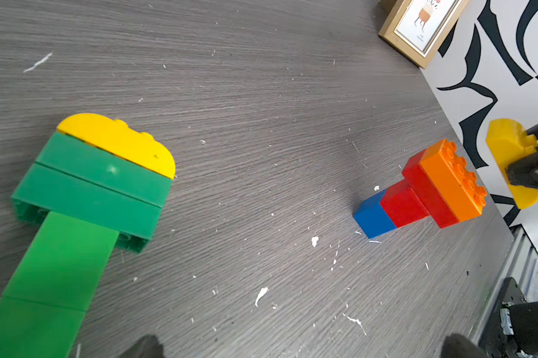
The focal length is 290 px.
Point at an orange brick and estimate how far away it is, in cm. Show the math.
Location: (461, 193)
Opposite edges: (431, 146), (478, 215)
Apparent size = √((478 - 431)² + (215 - 146)²) = 83 px
Physical size ≈ 6.7 cm
Depth = focal length · physical size / apparent size = 290 · 6.7 / 83 = 23.4 cm
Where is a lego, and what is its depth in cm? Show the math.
Location: (400, 202)
Opposite edges: (388, 215), (417, 196)
Apparent size = √((417 - 388)² + (215 - 196)²) = 35 px
Physical size ≈ 3.4 cm
Depth = focal length · physical size / apparent size = 290 · 3.4 / 35 = 28.2 cm
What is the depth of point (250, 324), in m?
0.210
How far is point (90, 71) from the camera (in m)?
0.211
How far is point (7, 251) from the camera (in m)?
0.150
